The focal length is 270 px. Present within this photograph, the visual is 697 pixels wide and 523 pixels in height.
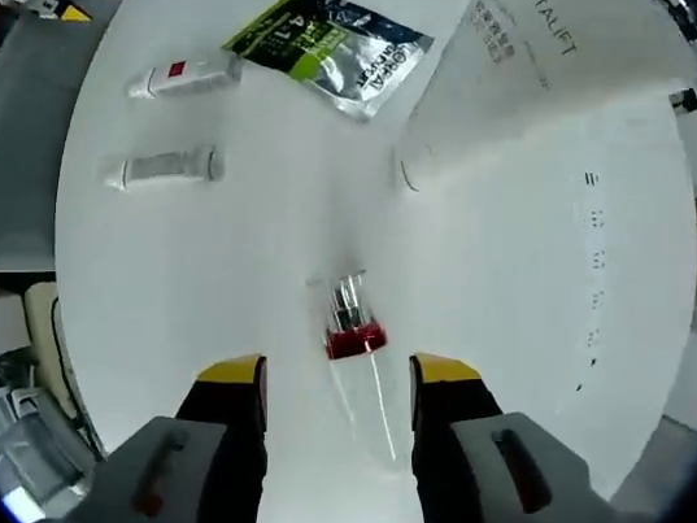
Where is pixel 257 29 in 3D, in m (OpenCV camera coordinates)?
(-0.082, -0.212, 0.174)

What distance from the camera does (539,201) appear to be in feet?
0.617

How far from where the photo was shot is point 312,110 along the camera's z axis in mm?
181

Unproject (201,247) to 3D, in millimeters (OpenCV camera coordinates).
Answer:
(-109, -9, 183)

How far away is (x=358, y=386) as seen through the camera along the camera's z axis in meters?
0.191

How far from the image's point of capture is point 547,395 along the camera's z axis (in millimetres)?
197

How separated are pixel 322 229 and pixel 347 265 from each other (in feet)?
0.098

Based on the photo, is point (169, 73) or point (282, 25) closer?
point (169, 73)

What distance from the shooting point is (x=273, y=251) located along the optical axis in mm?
185

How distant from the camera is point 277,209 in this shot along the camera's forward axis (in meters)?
0.184

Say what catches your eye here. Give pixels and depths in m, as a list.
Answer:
- red collar (356, 341): 0.151 m

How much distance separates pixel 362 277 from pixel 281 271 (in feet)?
0.184

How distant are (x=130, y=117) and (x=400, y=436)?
383 mm

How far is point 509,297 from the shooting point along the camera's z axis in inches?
7.50

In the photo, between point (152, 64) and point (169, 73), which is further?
point (152, 64)

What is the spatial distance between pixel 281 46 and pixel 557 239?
293 millimetres

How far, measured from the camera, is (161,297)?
0.184 m
